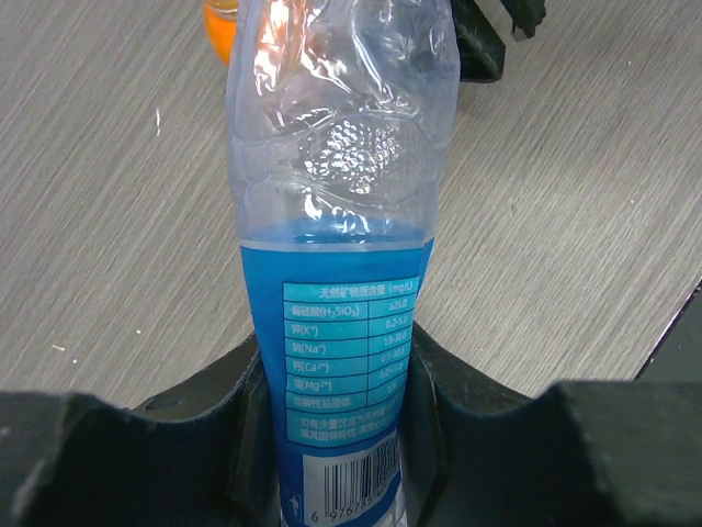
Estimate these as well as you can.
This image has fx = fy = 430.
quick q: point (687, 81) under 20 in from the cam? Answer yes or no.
Yes
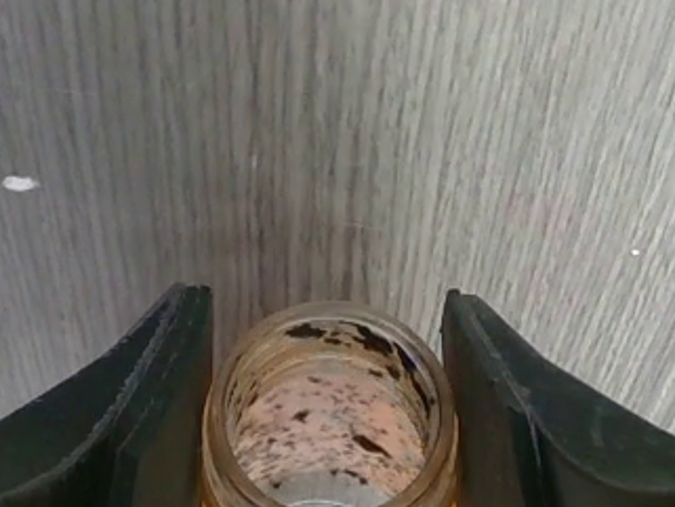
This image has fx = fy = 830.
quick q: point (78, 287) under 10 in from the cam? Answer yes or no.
Yes
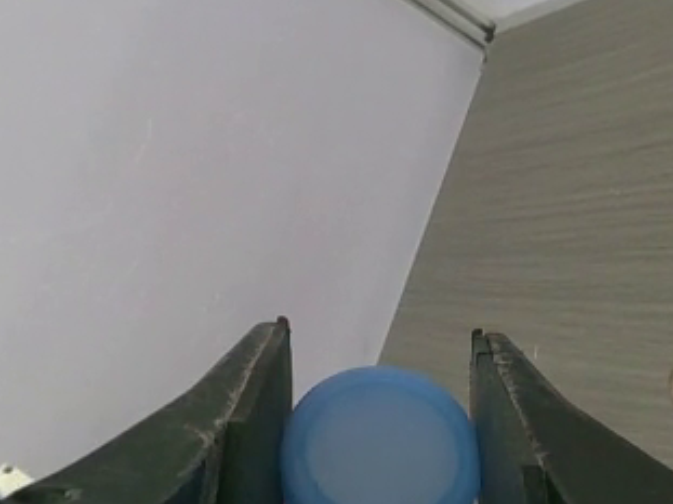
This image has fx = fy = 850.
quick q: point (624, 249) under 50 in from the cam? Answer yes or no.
Yes
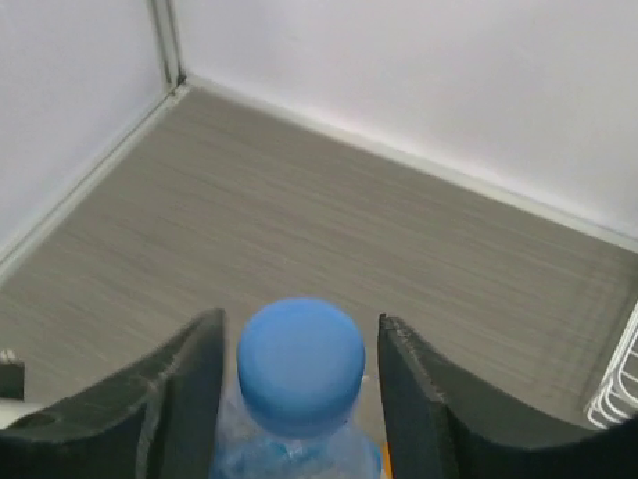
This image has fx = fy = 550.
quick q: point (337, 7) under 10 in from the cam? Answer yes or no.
No
